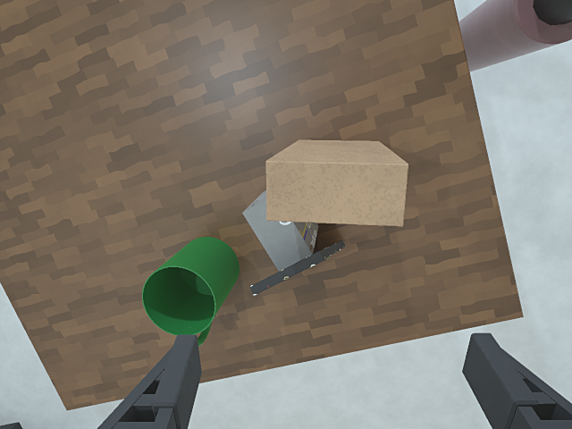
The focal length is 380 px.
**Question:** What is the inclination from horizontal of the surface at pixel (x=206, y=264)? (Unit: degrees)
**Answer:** 90

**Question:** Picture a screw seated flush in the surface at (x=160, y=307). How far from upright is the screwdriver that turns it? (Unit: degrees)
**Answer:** 90

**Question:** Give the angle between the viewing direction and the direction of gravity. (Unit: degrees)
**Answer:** 17

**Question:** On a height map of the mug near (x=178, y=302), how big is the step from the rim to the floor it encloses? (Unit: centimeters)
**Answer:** 11

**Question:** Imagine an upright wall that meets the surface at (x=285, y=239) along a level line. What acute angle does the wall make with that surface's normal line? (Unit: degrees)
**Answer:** 0

